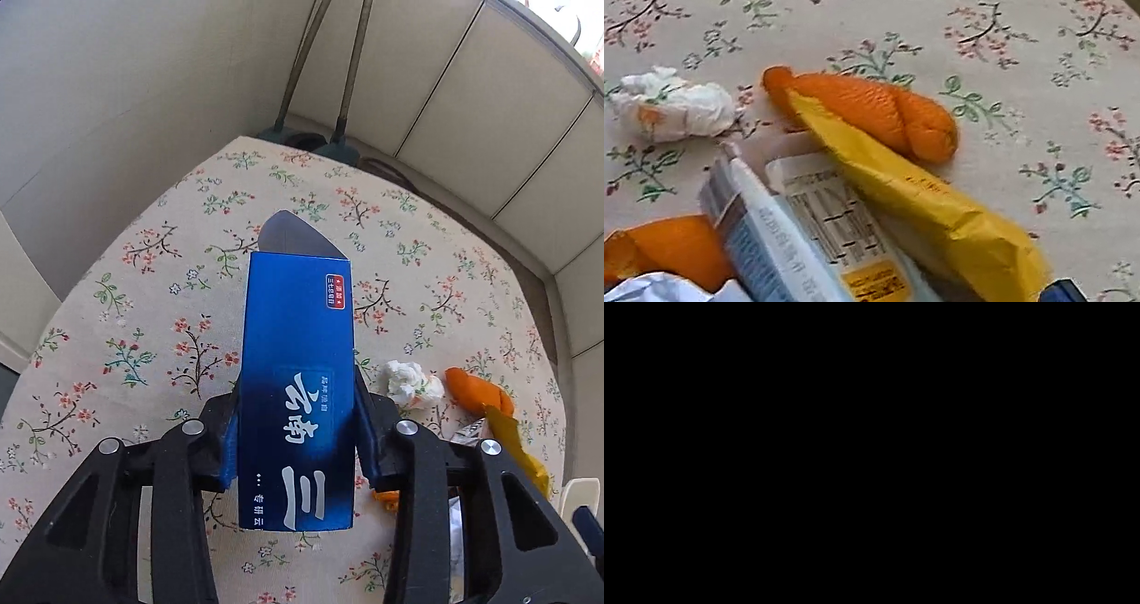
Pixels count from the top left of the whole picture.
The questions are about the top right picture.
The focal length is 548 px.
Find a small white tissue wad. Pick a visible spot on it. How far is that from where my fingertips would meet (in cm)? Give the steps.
Where the fingertips would meet: at (821, 291), depth ≈ 12.9 cm
Small white tissue wad: at (675, 106), depth ≈ 24.4 cm
Forward = object depth − fingertip depth = 24.4 − 12.9 = 11.5 cm
Right of the fingertips ≈ -6.5 cm
Down from the fingertips ≈ -5.1 cm
Straight-line distance = √(forward² + right² + down²) = √(11.5² + (-6.5)² + (-5.1)²) = 14.2 cm
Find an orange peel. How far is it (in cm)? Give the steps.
Pixel: (879, 106)
Opposite edges: (762, 77), (959, 142)
Size in pixels = √((959 − 762)² + (142 − 77)²) = 207 px
Actual size ≈ 9.9 cm
Distance from the camera = focal length × actual size ÷ size in pixels = 548 × 9.9 ÷ 207 = 26.2 cm
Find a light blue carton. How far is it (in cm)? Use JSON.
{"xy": [836, 289], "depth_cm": 17.0}
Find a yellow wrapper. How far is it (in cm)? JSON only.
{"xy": [925, 209], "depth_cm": 17.4}
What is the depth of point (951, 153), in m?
0.245
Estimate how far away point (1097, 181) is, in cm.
24.4
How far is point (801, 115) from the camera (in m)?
0.188
